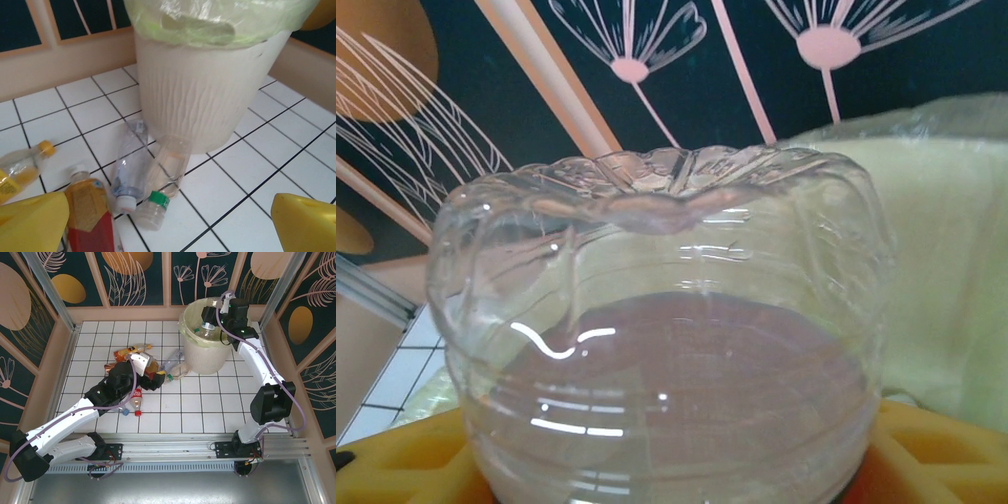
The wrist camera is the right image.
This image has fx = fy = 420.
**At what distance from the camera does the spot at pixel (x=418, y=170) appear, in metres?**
0.481 metres

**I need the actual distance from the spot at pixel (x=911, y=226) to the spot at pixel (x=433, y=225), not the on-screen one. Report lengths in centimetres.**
59.3 centimetres

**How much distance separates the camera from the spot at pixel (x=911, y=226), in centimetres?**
16.0 centimetres

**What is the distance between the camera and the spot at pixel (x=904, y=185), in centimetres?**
14.9 centimetres

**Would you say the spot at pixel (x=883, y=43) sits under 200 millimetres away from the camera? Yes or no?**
No

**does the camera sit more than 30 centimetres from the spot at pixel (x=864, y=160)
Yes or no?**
No

